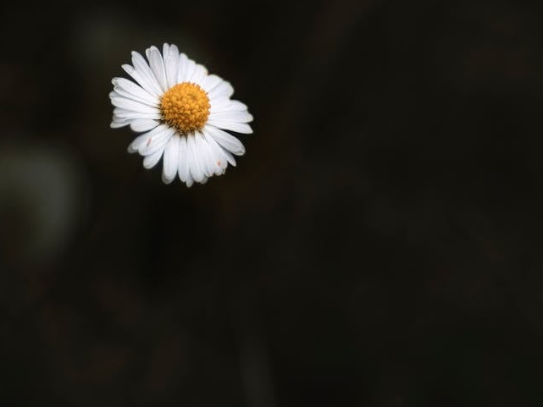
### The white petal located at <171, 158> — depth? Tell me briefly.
Depth: 17 centimeters.

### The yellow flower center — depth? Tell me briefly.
Depth: 18 centimeters.

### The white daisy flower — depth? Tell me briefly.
Depth: 18 centimeters.

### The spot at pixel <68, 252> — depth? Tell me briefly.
Depth: 25 centimeters.

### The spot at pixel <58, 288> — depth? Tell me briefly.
Depth: 25 centimeters.

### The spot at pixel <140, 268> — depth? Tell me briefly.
Depth: 26 centimeters.

